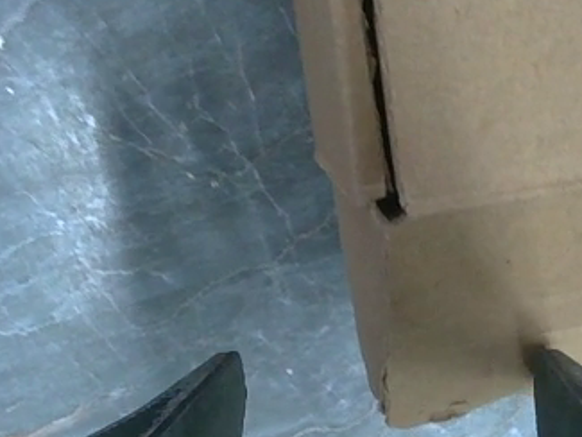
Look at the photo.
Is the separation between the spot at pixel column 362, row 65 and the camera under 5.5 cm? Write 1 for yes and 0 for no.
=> 0
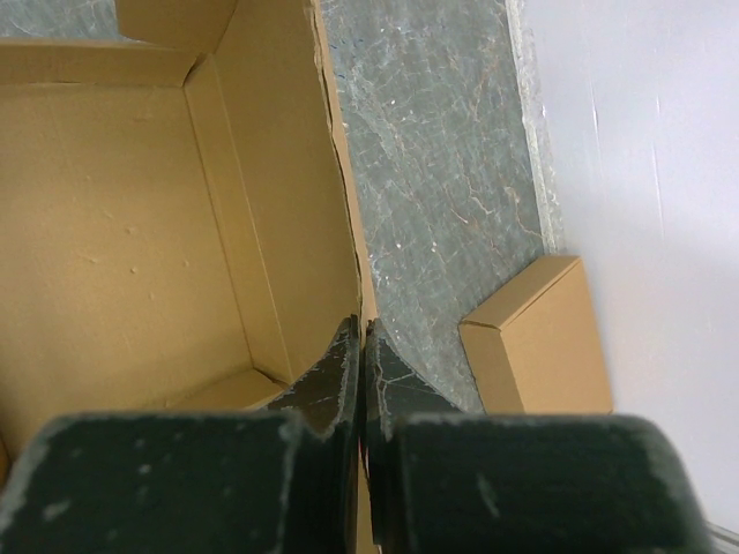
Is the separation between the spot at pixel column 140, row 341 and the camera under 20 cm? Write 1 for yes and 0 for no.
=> 0
